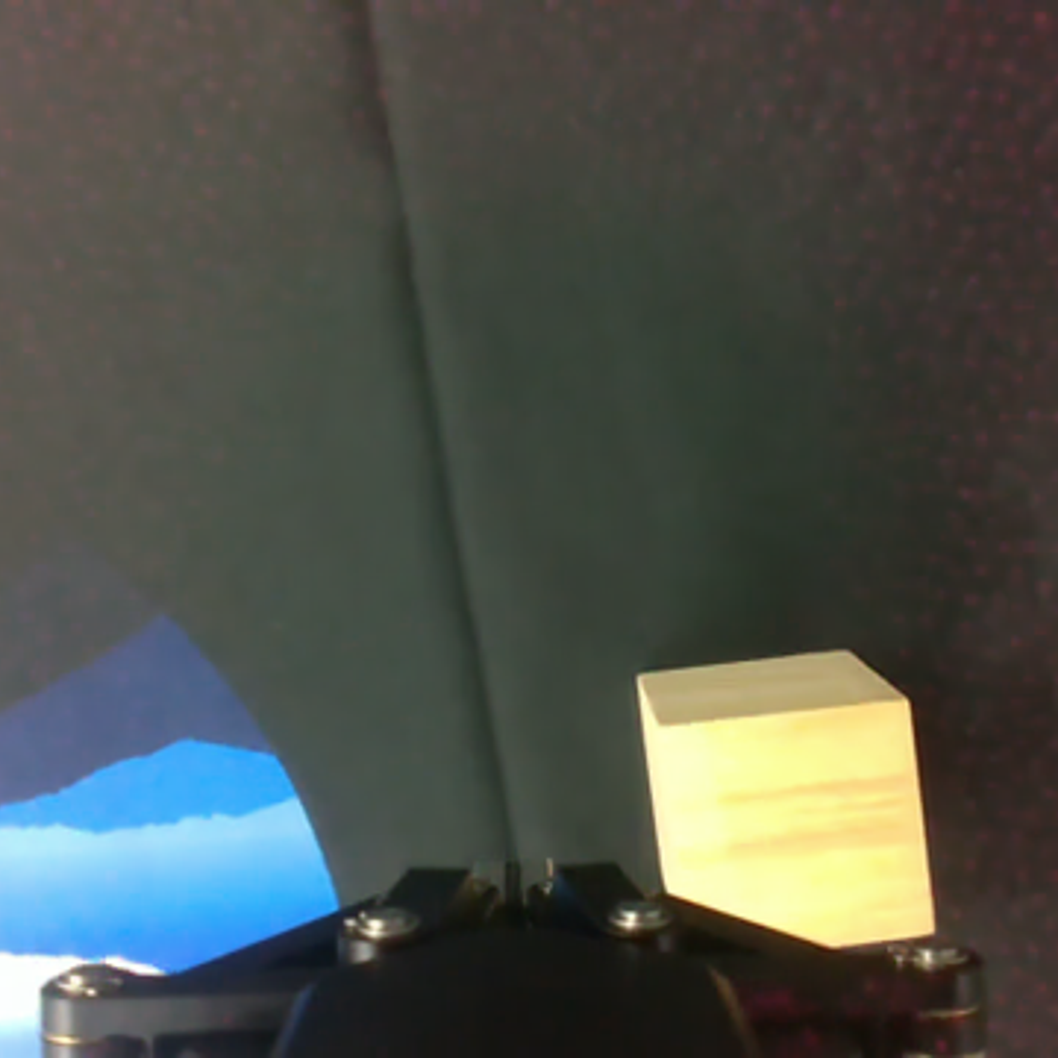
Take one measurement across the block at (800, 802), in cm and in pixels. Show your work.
True span: about 6.3 cm
Opposite edges: (655, 820), (918, 789)
Apparent span = sqrt((918 - 655)^2 + (820 - 789)^2) = 265 px
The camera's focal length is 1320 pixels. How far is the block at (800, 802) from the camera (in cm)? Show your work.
Distance = focal length * true span / apparent span = 1320 * 6.3 / 265 = 31.4 cm
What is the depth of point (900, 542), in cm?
36.9
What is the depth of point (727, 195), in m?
0.361
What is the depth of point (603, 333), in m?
0.364
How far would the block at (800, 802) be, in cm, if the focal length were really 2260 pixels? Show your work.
Distance = focal length * true span / apparent span = 2260 * 6.3 / 265 = 53.7 cm
